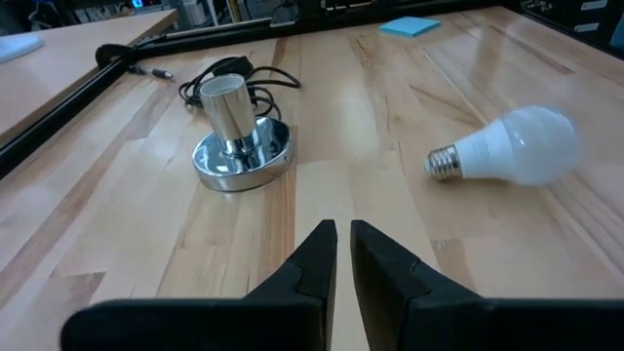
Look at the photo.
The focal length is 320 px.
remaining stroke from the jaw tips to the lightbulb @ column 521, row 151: 10.5 centimetres
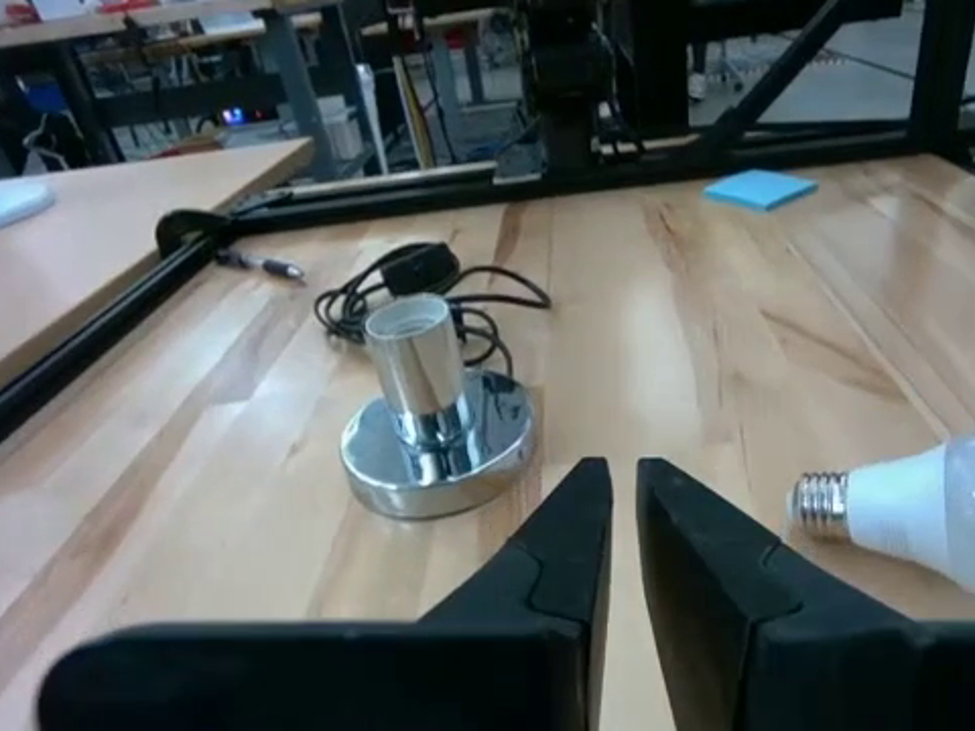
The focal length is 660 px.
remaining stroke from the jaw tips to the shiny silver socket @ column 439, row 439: 18.1 centimetres
